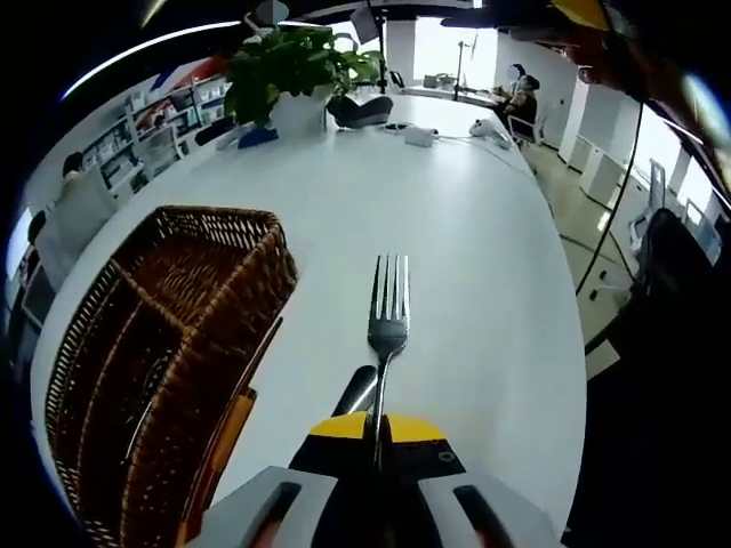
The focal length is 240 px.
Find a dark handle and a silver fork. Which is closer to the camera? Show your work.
Dark handle: at (356, 388), depth: about 13.0 cm
Silver fork: at (388, 314), depth: about 15.5 cm
Depths: 13.0 < 15.5
Closer: dark handle
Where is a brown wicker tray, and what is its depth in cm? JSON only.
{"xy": [246, 234], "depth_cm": 17.7}
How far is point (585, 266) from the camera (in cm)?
122.4
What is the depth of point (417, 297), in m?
0.173
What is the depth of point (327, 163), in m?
0.333
